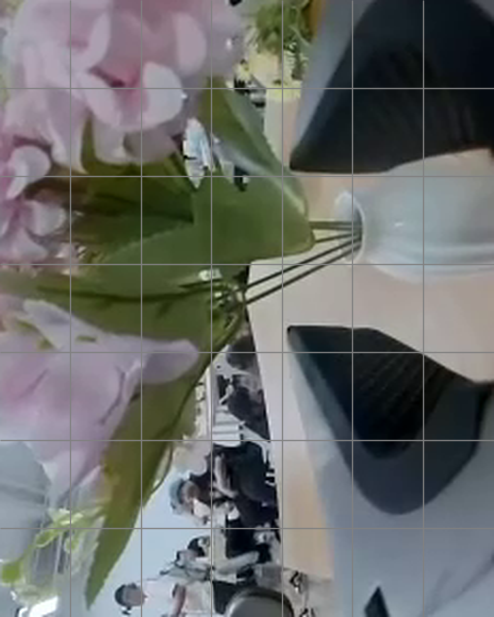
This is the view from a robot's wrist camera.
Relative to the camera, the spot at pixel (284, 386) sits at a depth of 79.1 cm.
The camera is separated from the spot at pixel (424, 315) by 30.3 cm.
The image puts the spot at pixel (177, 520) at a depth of 512.5 cm.
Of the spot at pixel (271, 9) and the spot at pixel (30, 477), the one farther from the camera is the spot at pixel (30, 477).
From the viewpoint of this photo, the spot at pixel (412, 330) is 32.5 cm away.
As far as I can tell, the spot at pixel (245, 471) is 297.4 cm from the camera.
